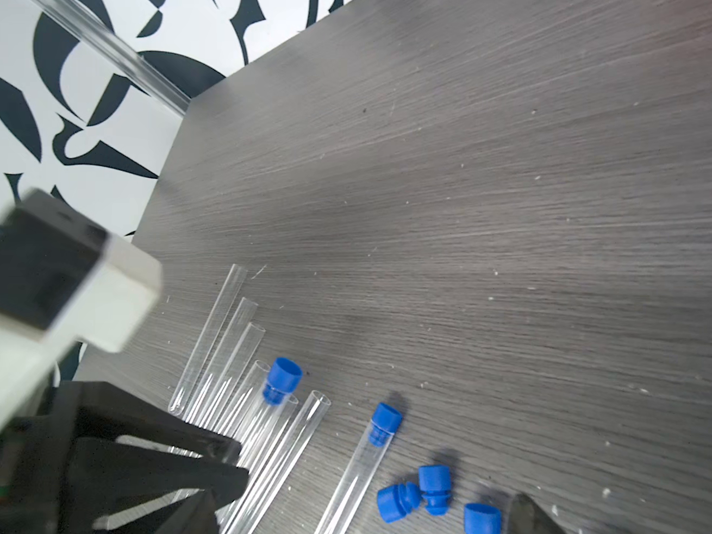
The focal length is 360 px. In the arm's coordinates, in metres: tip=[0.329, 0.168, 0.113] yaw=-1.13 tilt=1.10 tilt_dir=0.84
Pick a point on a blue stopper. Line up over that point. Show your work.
Blue stopper: pixel (483, 519)
Spot straight below the gripper: (503, 511)
Gap right in the picture ≈ -0.008 m
Gap up in the picture ≈ -0.003 m
Picture right, in the arm's axes = (cos(yaw), sin(yaw)) = (cos(-1.13), sin(-1.13)) = (0.427, -0.904)
Picture up, in the arm's axes = (-sin(yaw), cos(yaw)) = (0.904, 0.427)
Move = gap right * picture right + gap up * picture up = -0.008 * (0.427, -0.904) + (-0.003) * (0.904, 0.427) = (-0.006, 0.006) m
Target = tip + move = (0.329, 0.168) + (-0.006, 0.006) = (0.323, 0.174) m
Length of the move = sqrt((-0.006)^2 + 0.006^2) = 0.008 m
Lined up to begin with (within 0.02 m)? 0.008 < 0.02, so yes
